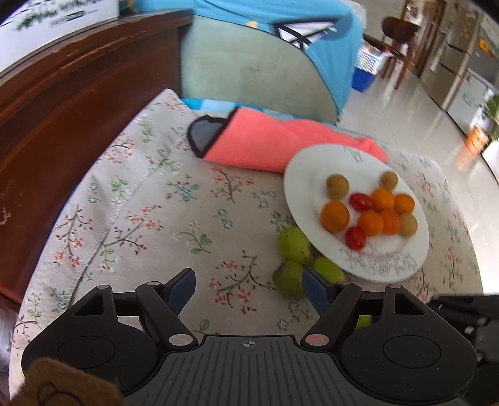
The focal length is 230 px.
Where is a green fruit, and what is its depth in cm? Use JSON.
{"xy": [293, 243], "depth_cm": 20.2}
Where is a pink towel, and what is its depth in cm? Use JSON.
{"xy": [252, 140], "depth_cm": 27.9}
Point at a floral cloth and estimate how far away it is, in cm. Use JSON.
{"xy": [153, 210], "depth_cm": 23.1}
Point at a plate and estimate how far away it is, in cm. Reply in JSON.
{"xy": [389, 258], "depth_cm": 21.6}
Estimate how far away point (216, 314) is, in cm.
17.8
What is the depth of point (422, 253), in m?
0.220
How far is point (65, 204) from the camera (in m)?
0.190
